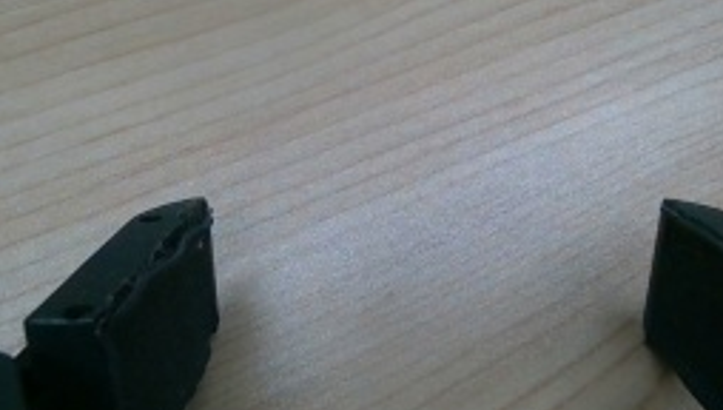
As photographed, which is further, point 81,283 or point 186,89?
point 186,89

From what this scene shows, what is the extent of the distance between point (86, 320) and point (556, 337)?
0.073 m

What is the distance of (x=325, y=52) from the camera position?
13.3 centimetres

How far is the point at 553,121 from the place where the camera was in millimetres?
124

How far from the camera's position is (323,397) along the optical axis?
0.099m

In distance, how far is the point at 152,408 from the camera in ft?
0.239

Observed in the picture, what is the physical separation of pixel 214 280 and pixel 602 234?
0.230 ft

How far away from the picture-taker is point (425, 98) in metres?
0.127

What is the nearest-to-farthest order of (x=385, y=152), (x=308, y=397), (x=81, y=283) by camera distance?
(x=81, y=283) → (x=308, y=397) → (x=385, y=152)

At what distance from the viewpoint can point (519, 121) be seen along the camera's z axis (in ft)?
0.407

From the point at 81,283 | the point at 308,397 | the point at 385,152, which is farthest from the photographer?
the point at 385,152

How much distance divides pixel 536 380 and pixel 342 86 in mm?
68

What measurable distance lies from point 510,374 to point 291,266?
4.1 cm

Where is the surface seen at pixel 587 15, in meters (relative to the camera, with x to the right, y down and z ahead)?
(0.051, -0.043, 0.138)

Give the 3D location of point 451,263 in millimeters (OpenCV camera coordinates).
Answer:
(16, 10, 110)

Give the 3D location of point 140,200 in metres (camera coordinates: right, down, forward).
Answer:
(-0.041, -0.001, 0.116)

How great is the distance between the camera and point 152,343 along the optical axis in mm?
73

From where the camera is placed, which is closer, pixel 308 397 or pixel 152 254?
pixel 152 254

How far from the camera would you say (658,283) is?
0.283 ft

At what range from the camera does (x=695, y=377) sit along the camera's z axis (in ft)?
0.260

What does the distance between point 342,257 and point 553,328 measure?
0.038m

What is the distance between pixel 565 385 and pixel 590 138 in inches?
1.96

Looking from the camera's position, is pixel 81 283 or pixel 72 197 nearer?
pixel 81 283
